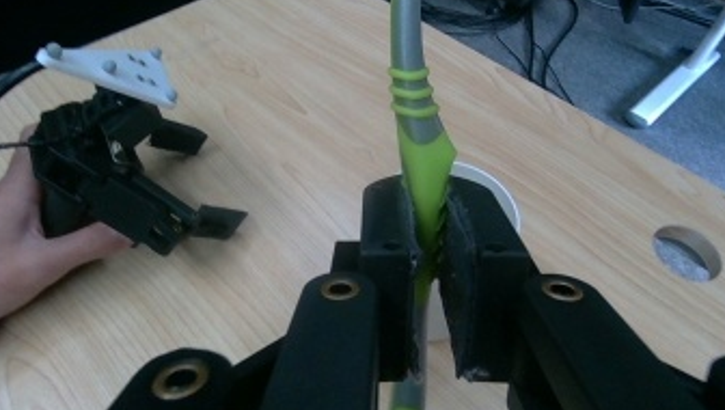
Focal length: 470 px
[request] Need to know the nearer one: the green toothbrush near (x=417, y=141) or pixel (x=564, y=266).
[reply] The green toothbrush near (x=417, y=141).
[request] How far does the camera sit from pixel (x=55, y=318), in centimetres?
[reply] The camera is 31.6 cm from pixel (x=55, y=318).
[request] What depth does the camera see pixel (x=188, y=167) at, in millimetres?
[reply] Its depth is about 398 mm.
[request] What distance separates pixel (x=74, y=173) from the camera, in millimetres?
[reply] Maybe 282 mm.
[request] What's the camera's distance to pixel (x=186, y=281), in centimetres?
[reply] I'd estimate 33.3 cm.
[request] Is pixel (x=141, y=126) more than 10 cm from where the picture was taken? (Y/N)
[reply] Y
